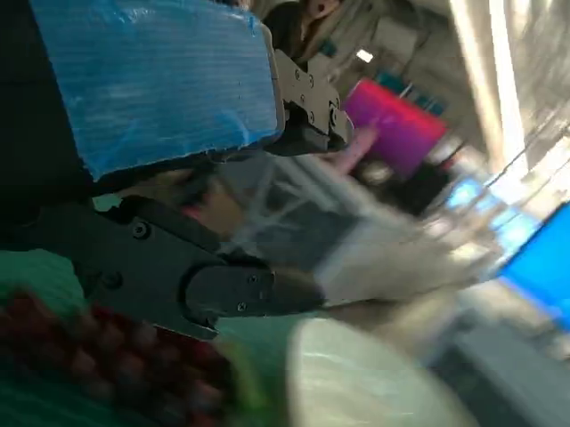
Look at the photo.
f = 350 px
depth of the spot at pixel (562, 310): 45 inches
camera depth of the red grapes at (97, 356): 8 inches
the red grapes at (97, 356)–the spot at pixel (455, 82) distance: 200 inches
